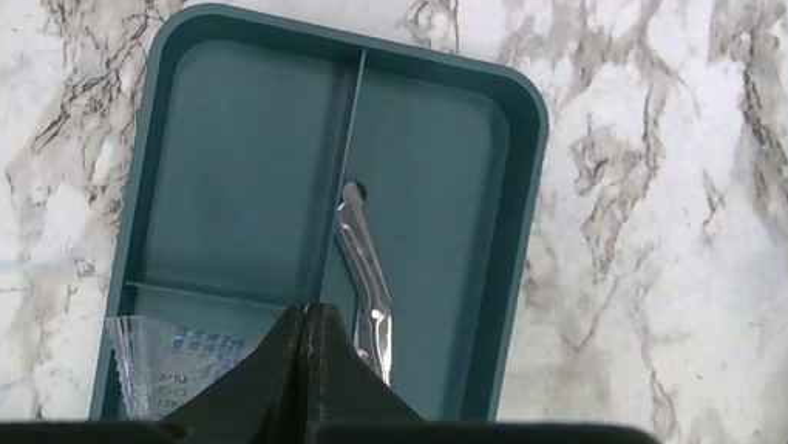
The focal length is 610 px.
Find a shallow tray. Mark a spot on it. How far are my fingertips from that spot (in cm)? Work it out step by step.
Where the fingertips would meet: at (308, 318), depth ≈ 14.9 cm
Shallow tray: at (264, 110), depth ≈ 25.4 cm
Ahead = object depth − fingertip depth = 25.4 − 14.9 = 10.5 cm
Right of the fingertips ≈ -2.3 cm
Down from the fingertips ≈ -7.4 cm
Straight-line distance = √(ahead² + right² + down²) = √(10.5² + (-2.3)² + (-7.4)²) = 13.0 cm
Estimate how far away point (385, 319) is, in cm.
26.4
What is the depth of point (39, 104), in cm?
24.4
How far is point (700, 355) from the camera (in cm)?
28.5
